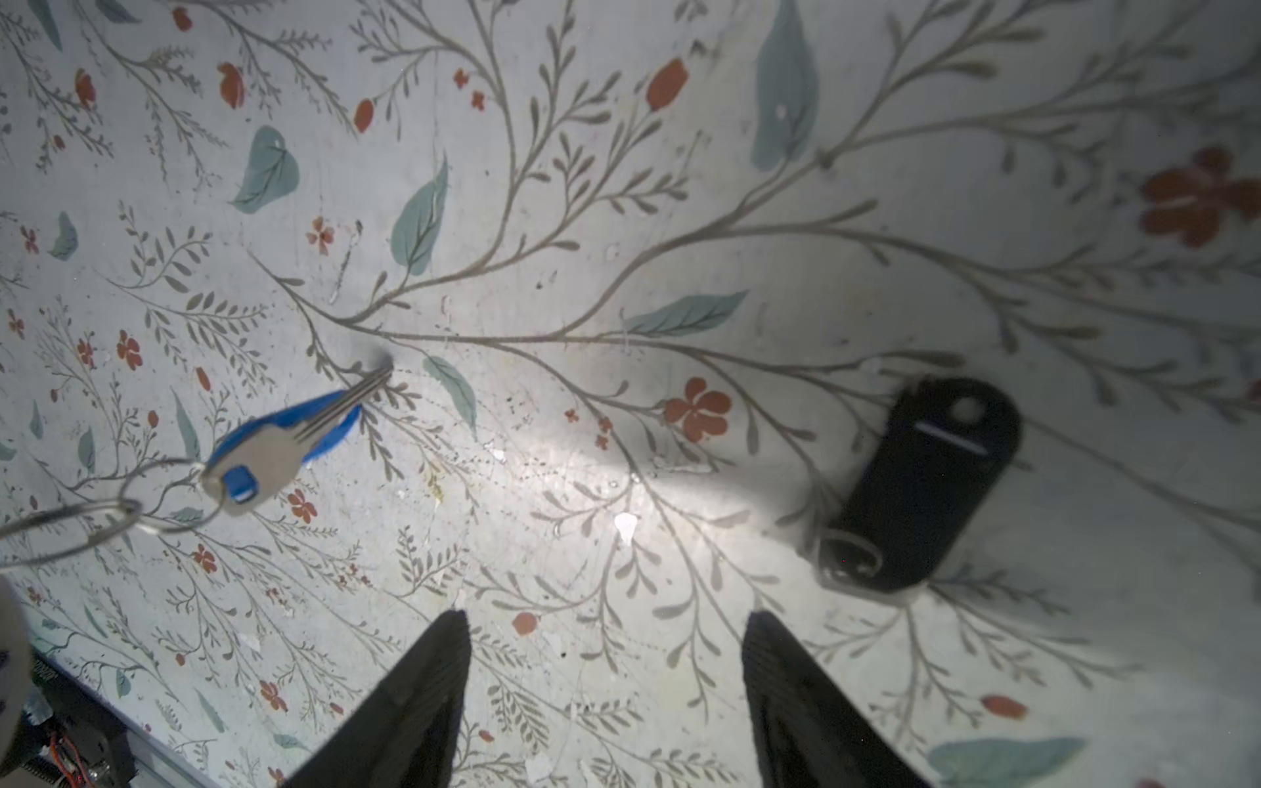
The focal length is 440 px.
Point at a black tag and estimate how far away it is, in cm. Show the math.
Location: (921, 484)
Opposite edges: (862, 591), (981, 380)
Span in pixels = √((981 - 862)² + (591 - 380)²) = 242 px
True span ≈ 5.1 cm
Depth = focal length × true span / span in pixels = 440 × 5.1 / 242 = 9.3 cm
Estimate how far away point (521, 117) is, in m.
0.107
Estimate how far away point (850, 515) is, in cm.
10.2
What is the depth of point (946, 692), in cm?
10.6
